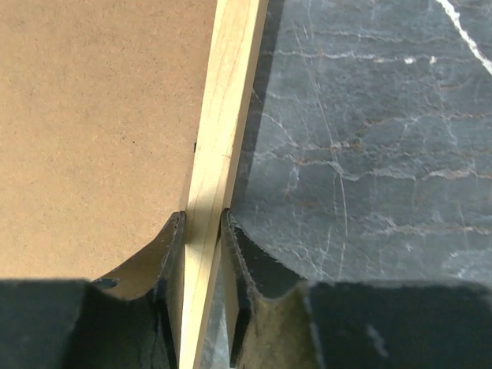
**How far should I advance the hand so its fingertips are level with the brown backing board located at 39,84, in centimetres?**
5.7 centimetres

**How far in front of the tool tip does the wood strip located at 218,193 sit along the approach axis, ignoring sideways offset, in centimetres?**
0.7 centimetres

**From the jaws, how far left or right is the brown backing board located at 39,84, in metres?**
0.080 metres left

